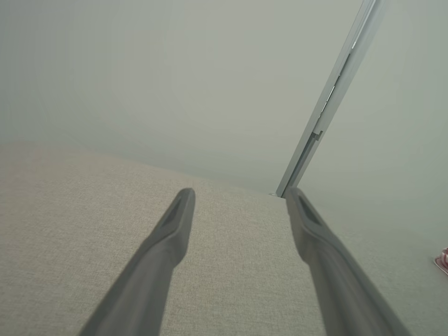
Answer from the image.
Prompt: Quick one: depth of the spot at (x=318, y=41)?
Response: About 63.1 cm.

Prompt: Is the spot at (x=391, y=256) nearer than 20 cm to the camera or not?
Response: No.

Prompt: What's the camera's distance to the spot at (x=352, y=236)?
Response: About 42.3 cm.

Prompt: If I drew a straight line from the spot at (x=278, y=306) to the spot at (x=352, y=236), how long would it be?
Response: About 27.2 cm.

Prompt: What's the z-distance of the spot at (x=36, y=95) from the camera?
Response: About 64.8 cm.

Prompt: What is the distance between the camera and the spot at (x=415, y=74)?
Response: About 67.0 cm.

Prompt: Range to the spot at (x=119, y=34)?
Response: About 60.1 cm.

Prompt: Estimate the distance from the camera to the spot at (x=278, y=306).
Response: About 23.3 cm.

